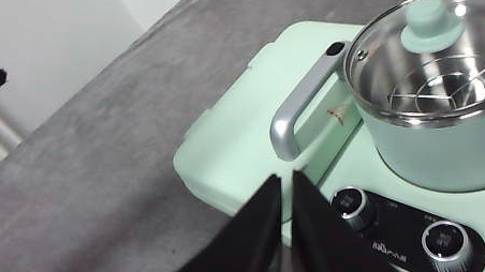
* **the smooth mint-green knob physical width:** 0.044 m.
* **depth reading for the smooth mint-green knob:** 0.377 m.
